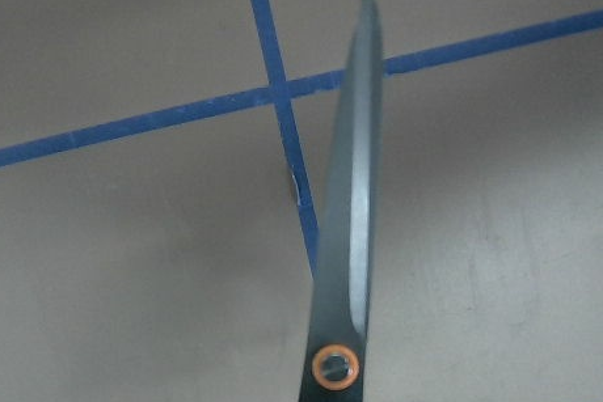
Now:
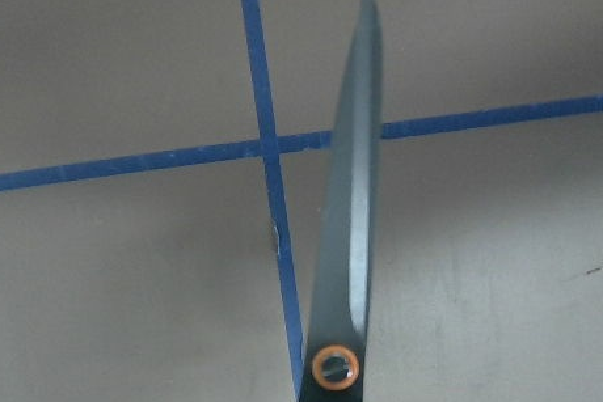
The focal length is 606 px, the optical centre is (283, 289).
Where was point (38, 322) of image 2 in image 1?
[62, 295]
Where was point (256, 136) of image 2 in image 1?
[265, 83]
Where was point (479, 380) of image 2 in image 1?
[518, 318]
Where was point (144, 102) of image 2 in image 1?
[148, 58]
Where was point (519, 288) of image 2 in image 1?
[554, 218]
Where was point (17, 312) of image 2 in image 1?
[40, 286]
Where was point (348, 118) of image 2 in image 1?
moved
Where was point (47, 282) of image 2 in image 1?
[67, 252]
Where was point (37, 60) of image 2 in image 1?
[36, 26]
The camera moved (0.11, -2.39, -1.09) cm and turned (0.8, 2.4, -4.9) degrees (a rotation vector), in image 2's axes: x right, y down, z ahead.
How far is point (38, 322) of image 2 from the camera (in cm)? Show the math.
Same point in image 1: (62, 295)
Lens distortion: small
With the camera's turn undone = (62, 295) rotated by (-0.8, -2.4, 4.9) degrees = (33, 283)
Parallax in y = 283 - 322 = -39 px
Pixels from centre = 283 - 289 = -6 px
Depth = (focal length * move down - pixels from centre * move ahead) / parallax = (606 * (-2.39) - (-6) * (-1.09)) / (-39) = (-1448.34 - 6.54) / (-39) = -1454.88 / (-39) = 37.3 cm
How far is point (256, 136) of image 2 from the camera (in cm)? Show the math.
Same point in image 1: (265, 83)
Lens distortion: small
With the camera's turn undone = (265, 83) rotated by (-0.8, -2.4, 4.9) degrees = (257, 90)
Parallax in y = 90 - 136 = -46 px
Pixels from centre = 90 - 289 = -199 px
Depth = (focal length * move down - pixels from centre * move ahead) / parallax = (606 * (-2.39) - (-199) * (-1.09)) / (-46) = (-1448.34 - 216.91) / (-46) = -1665.25 / (-46) = 36.2 cm
